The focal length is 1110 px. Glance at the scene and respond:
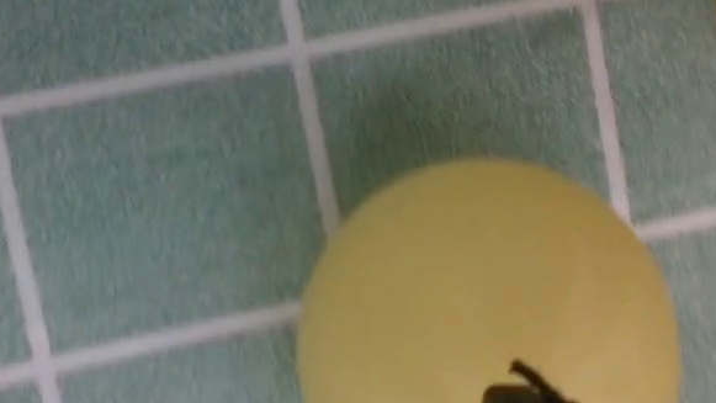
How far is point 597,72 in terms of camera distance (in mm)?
185

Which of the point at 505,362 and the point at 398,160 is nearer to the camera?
the point at 505,362

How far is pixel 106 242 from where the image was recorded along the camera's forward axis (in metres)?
0.167

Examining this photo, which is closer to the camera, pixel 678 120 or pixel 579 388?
pixel 579 388

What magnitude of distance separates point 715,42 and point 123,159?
0.098 m

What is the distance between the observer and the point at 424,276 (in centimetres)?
15.0

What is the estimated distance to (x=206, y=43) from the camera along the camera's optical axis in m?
0.169

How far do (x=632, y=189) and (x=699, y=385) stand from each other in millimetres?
35

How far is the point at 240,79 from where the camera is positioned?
0.171 m

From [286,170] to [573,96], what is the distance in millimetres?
48

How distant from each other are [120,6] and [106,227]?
3.4cm

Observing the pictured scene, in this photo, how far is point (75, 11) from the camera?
0.164 meters

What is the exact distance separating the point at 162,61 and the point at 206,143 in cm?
1.4

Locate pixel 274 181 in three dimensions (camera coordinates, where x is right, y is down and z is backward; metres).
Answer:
(-0.013, -0.003, -0.173)

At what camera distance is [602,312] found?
5.97 inches

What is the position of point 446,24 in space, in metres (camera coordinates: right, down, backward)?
(0.014, -0.028, -0.178)

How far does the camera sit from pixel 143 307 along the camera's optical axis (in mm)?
169

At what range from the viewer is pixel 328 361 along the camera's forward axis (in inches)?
6.07

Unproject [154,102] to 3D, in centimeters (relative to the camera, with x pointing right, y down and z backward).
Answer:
(-3.1, -1.5, -16.8)

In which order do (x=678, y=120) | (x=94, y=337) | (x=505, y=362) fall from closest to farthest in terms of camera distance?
(x=505, y=362) < (x=94, y=337) < (x=678, y=120)

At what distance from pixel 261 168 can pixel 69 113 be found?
0.031 meters

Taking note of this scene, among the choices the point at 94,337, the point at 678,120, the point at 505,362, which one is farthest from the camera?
the point at 678,120

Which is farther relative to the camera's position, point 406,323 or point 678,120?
point 678,120
